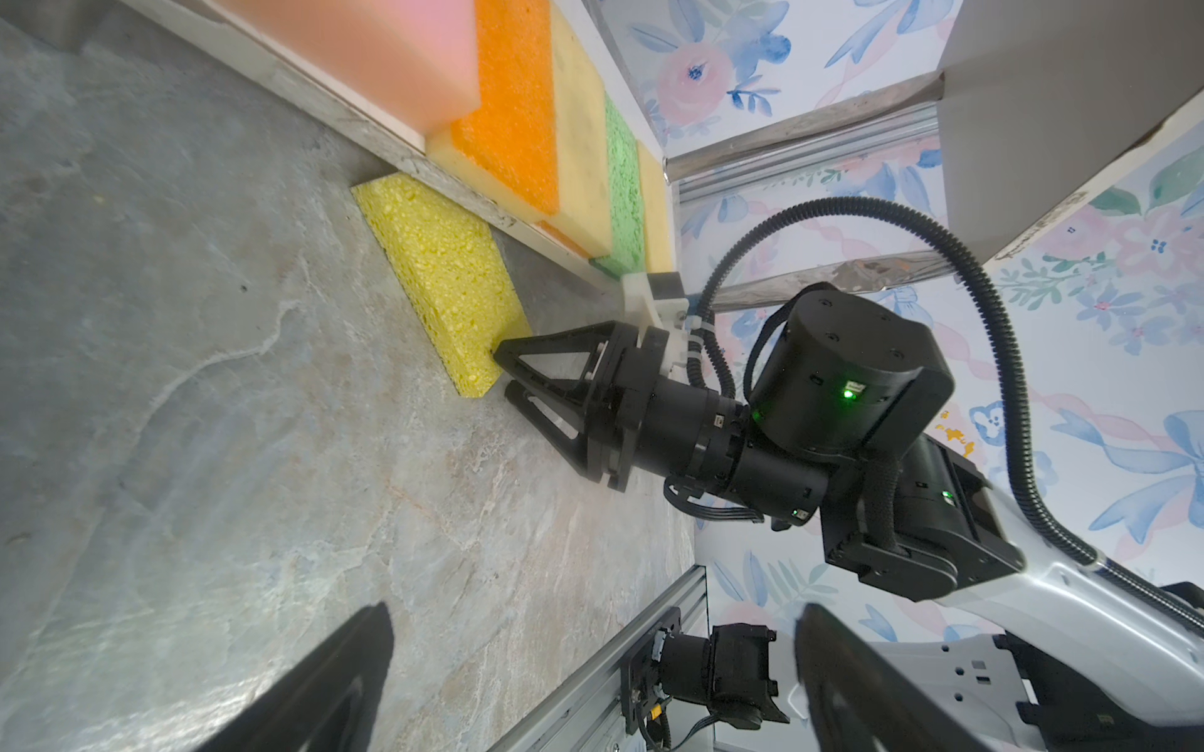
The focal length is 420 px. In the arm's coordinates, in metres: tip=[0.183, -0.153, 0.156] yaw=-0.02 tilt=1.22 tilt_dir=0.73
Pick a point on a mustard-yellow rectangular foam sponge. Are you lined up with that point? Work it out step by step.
Mustard-yellow rectangular foam sponge: pixel (436, 241)
Where the gripper would land if lowered vertically: (247, 569)
Gap right in the image ≈ 0.057 m
Gap up in the image ≈ 0.153 m
Image right, in the arm's axes = (cos(yaw), sin(yaw)) = (cos(-0.02), sin(-0.02)) = (1.000, -0.020)
Image up, in the arm's axes = (-sin(yaw), cos(yaw)) = (0.020, 1.000)
Move = gap right × image right + gap up × image up = 0.057 × (1.000, -0.020) + 0.153 × (0.020, 1.000) = (0.060, 0.152) m
Target = tip + move = (0.183, -0.153) + (0.060, 0.152) = (0.243, -0.001) m
Length of the move = √(0.060² + 0.152²) = 0.163 m
Lined up (within 0.02 m)? 0.163 ≥ 0.02, so no
